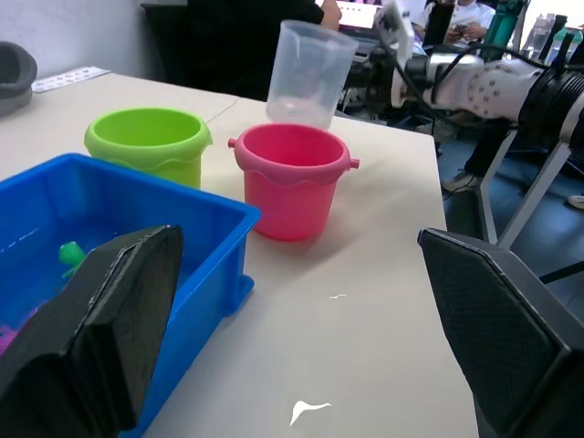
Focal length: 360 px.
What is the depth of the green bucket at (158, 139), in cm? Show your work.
Real size ≈ 10.7 cm
Edge pixels: (94, 120), (201, 153)
Size in pixels = sqrt((201 - 94)^2 + (153 - 120)^2) = 112 px
Depth = focal length * real size / size in pixels = 360 * 10.7 / 112 = 34.4 cm
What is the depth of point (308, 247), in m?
0.381
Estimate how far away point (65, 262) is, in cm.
31.0
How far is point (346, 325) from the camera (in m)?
0.303
